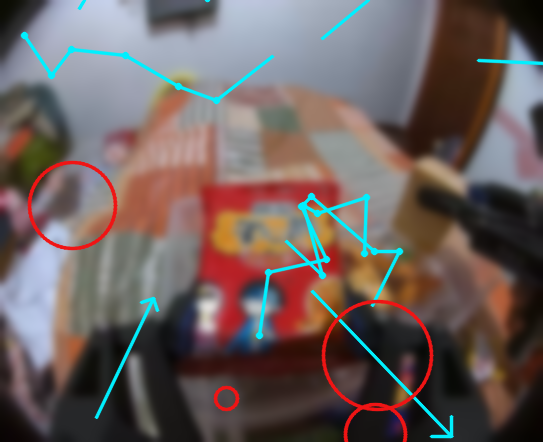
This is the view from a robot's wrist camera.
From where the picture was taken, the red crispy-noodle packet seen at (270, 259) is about 97mm away.
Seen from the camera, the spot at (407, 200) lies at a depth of 154mm.
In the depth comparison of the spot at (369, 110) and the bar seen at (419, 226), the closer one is the bar seen at (419, 226).
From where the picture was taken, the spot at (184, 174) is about 324mm away.
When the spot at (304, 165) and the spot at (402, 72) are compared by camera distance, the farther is the spot at (402, 72).
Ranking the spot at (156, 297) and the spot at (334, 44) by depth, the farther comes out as the spot at (334, 44).
